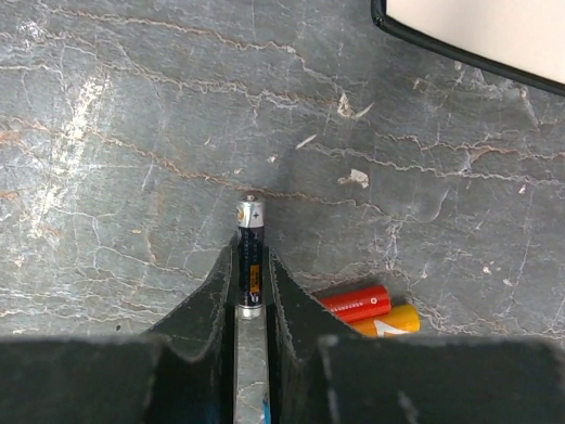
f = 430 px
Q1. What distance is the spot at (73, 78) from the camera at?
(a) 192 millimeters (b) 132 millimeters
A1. (b) 132 millimeters

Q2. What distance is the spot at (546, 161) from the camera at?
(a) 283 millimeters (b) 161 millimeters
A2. (b) 161 millimeters

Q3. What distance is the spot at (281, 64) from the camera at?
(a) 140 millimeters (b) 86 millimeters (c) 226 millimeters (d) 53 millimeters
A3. (a) 140 millimeters

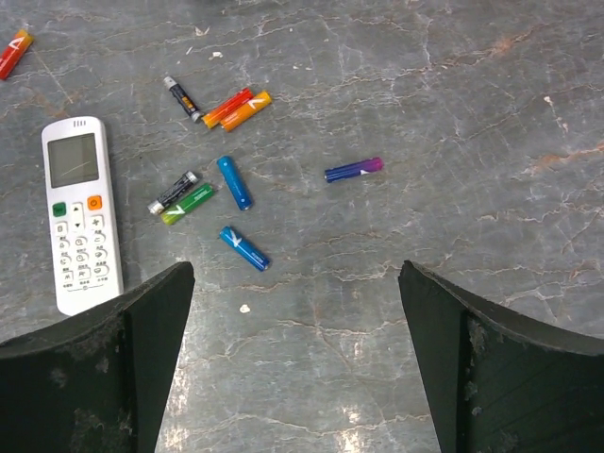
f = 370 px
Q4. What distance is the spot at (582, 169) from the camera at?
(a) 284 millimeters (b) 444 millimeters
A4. (a) 284 millimeters

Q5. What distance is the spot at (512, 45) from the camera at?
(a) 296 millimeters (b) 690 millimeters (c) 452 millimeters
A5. (a) 296 millimeters

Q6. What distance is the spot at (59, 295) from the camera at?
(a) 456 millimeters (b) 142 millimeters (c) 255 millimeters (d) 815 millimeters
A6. (c) 255 millimeters

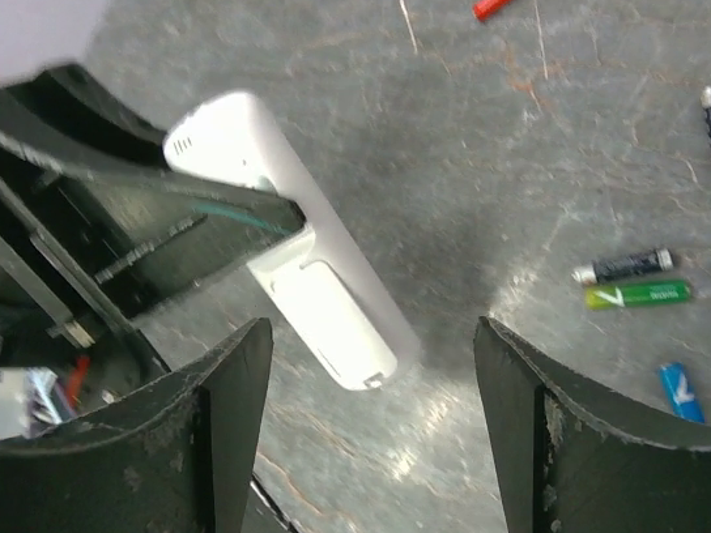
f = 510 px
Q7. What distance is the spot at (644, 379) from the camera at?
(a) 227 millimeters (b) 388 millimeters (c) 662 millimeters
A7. (a) 227 millimeters

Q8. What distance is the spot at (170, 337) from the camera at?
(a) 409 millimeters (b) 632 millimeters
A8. (a) 409 millimeters

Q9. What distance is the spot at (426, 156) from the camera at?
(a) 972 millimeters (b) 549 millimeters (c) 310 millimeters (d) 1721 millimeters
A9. (c) 310 millimeters

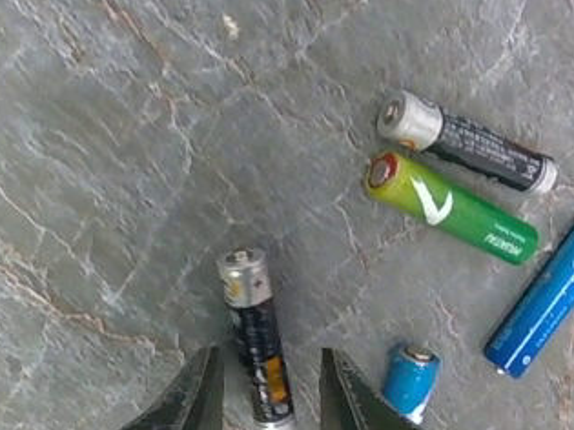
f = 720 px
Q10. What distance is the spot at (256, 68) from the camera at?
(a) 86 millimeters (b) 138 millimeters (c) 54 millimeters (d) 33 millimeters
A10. (b) 138 millimeters

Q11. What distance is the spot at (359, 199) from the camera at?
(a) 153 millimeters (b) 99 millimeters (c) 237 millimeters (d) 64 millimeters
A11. (a) 153 millimeters

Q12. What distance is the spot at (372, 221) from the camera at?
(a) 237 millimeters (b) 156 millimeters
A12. (b) 156 millimeters

